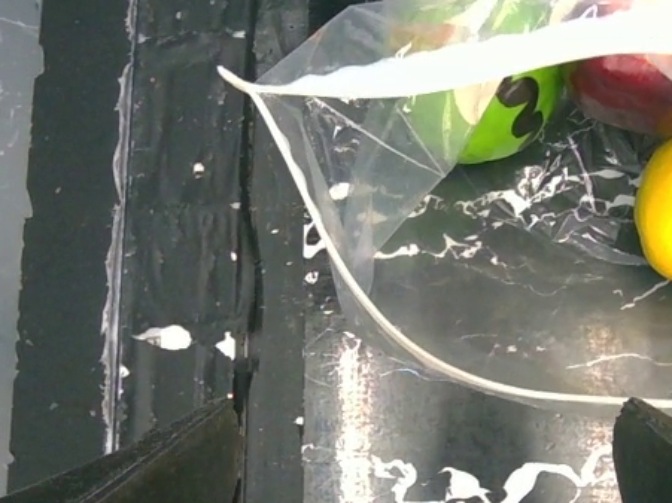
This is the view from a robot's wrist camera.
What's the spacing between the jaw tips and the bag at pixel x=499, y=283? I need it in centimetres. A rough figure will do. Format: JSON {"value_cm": 18}
